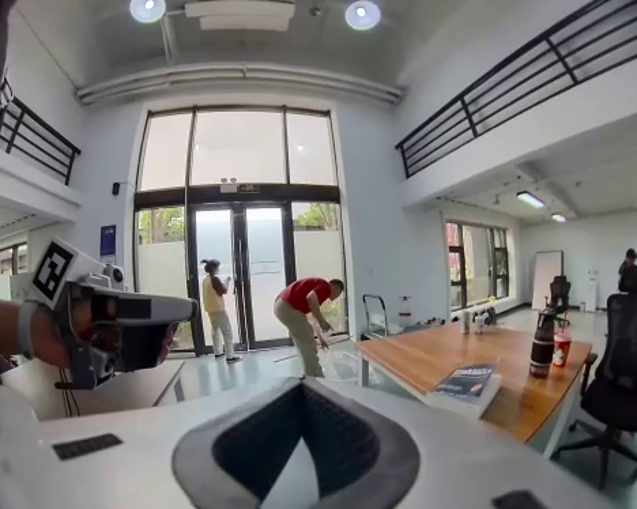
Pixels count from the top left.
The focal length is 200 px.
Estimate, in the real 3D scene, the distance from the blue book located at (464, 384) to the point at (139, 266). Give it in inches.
161.2 inches.
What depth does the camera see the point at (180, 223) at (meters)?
2.994 meters.
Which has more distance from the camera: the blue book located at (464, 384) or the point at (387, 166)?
The point at (387, 166).
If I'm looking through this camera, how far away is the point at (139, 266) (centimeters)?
271.7 centimeters.
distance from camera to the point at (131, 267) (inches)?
100.8 inches.
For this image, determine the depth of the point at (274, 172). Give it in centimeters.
353.3 centimeters.
